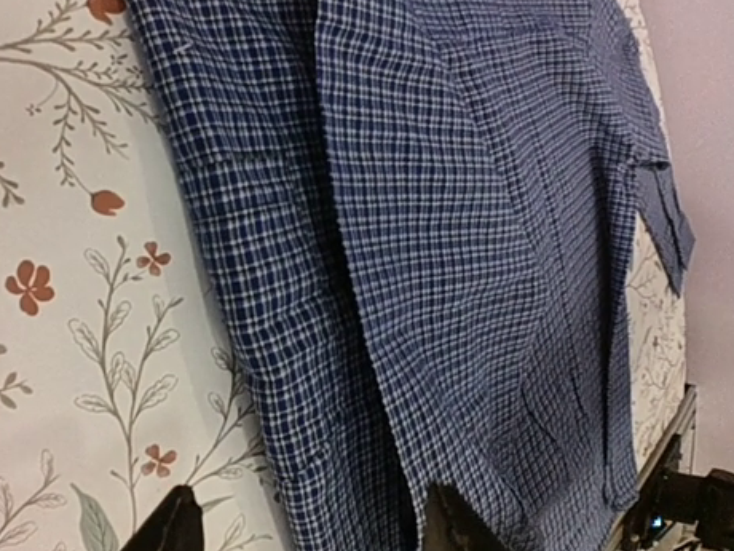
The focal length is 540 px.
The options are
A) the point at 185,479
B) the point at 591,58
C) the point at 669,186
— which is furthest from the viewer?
the point at 669,186

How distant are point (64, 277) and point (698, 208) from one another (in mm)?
744

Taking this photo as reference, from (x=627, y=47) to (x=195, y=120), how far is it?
0.495m

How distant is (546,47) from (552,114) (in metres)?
0.050

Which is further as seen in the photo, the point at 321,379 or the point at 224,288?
the point at 321,379

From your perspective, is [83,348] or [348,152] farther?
[348,152]

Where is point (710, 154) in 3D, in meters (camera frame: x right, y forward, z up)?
(0.462, 0.617, 0.150)

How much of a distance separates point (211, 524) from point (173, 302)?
0.304 ft

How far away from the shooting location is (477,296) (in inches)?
11.55

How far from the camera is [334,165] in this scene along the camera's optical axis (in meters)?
0.209

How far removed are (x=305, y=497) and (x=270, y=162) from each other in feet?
0.434

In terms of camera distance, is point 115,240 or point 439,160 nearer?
point 115,240

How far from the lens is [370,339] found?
0.704 feet

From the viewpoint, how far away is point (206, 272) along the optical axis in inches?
7.78

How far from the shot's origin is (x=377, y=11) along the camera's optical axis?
221 millimetres

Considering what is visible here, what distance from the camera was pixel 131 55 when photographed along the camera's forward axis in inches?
6.80

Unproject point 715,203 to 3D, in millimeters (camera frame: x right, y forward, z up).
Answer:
(474, 631, 87)

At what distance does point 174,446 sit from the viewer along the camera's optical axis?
189 mm

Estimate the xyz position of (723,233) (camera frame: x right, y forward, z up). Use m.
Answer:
(0.489, 0.636, 0.047)

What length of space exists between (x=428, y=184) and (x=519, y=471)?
0.220 meters

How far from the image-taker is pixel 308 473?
0.670 ft

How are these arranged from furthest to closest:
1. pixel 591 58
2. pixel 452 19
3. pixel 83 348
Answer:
1. pixel 591 58
2. pixel 452 19
3. pixel 83 348

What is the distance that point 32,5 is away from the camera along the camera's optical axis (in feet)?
0.477
